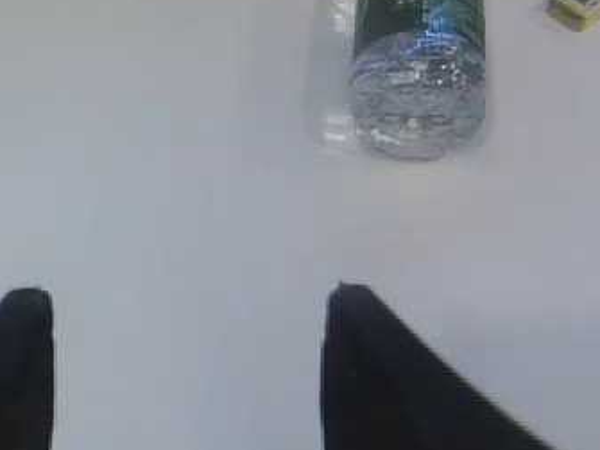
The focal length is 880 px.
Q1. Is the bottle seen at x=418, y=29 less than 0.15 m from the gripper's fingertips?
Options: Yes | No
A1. No

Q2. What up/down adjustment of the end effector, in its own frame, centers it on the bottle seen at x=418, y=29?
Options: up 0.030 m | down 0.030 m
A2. down 0.030 m

